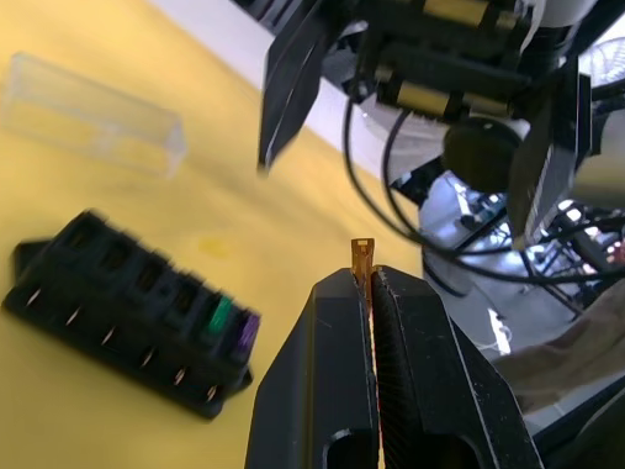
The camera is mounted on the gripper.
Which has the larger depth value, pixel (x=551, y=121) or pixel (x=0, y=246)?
pixel (x=0, y=246)
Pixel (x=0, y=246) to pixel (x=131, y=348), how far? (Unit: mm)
67
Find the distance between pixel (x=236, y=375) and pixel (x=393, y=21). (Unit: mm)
143
